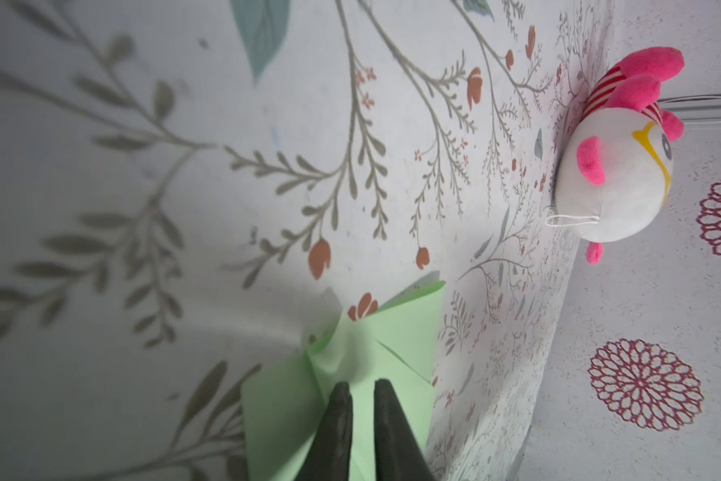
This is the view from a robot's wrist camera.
> How far forward is the paper seen at column 387, row 345, measured from the fingertips along where the gripper points? Round it.
about 2 centimeters
> Tell me the gap between the fingertips and the pink plush toy seen at column 613, row 181. Round it.
about 27 centimeters
> What planar move lines the claw up with the paper seen at column 387, row 345, no forward motion? Round it.
1 centimeter right and 0 centimeters up
